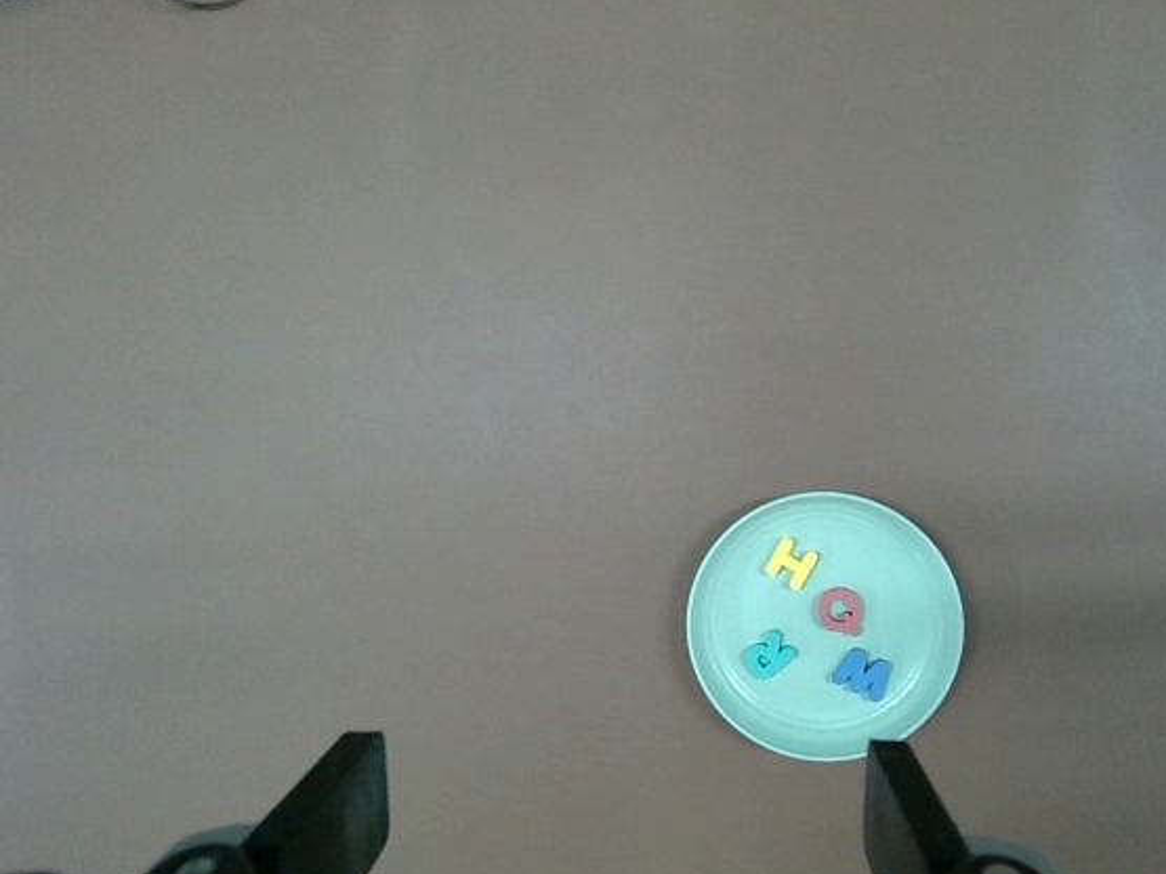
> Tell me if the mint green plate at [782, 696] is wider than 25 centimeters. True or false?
False.
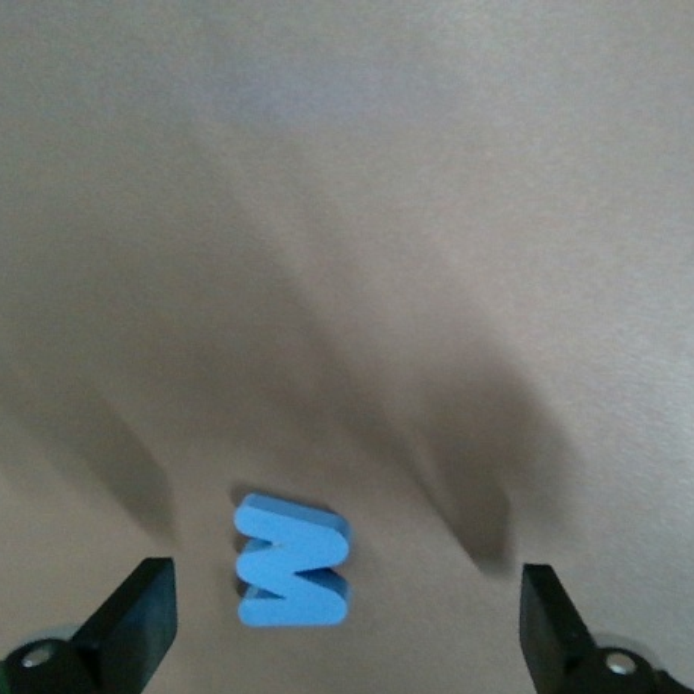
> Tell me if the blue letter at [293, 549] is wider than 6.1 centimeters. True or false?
False.
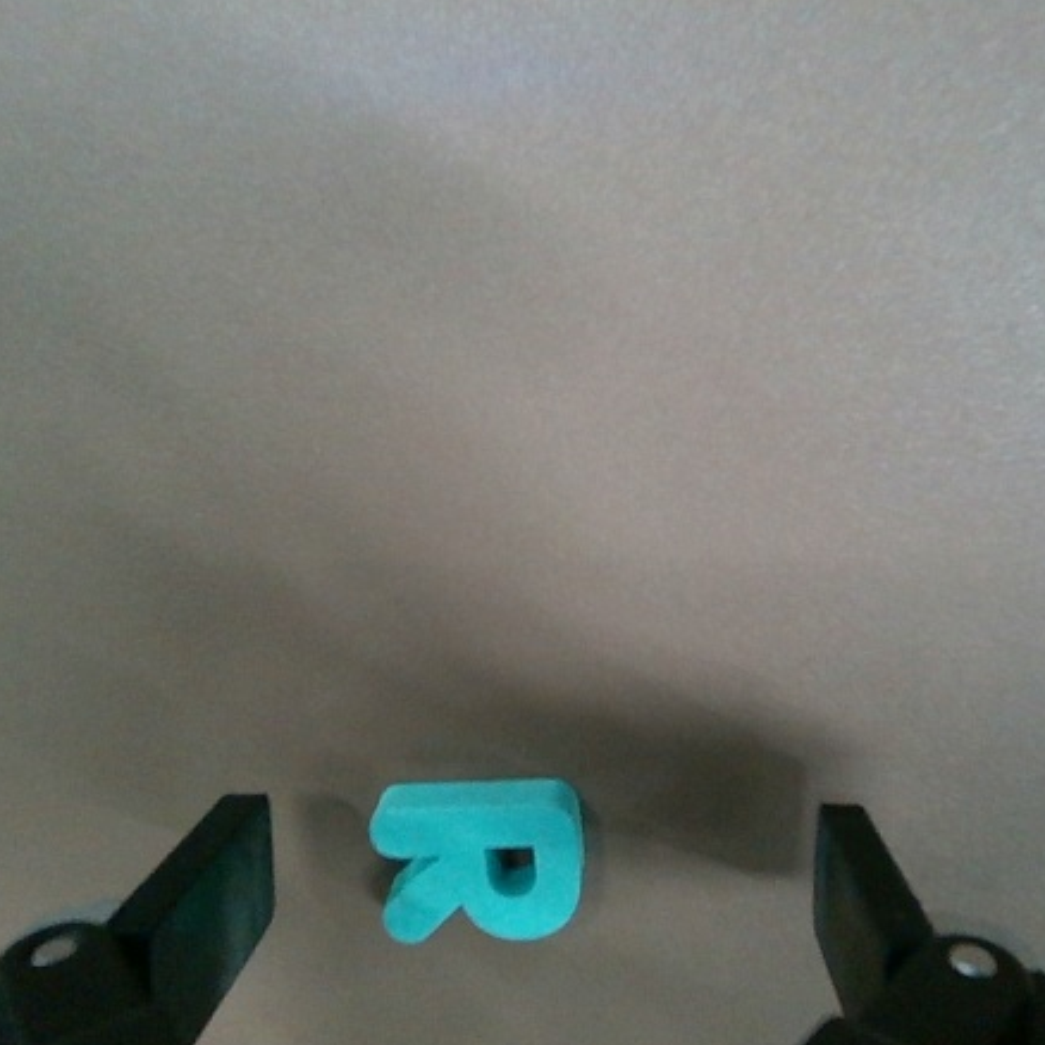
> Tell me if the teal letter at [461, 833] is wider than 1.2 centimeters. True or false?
True.
